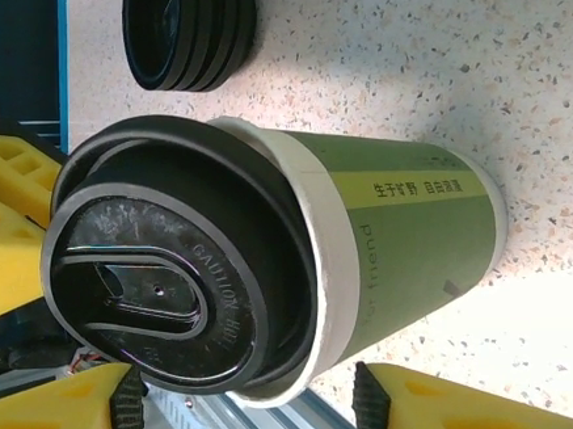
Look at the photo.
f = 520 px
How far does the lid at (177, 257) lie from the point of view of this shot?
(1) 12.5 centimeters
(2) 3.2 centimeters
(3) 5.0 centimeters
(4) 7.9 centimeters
1
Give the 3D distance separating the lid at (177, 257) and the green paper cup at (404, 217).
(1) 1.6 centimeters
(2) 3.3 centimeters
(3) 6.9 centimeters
3
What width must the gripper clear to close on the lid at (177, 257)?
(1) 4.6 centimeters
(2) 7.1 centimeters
2
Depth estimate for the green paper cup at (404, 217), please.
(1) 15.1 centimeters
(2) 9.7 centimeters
1
